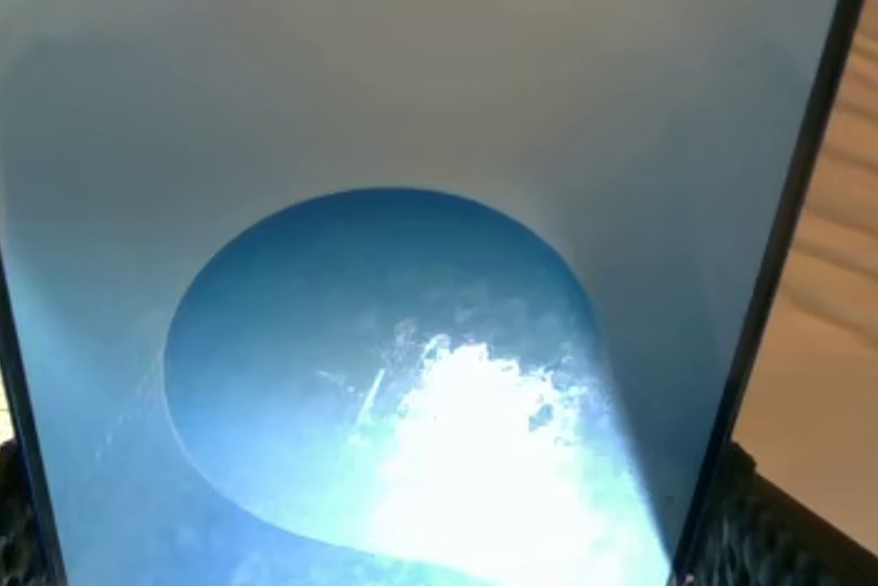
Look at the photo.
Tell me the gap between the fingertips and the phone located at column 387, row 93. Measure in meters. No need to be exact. 0.05 m
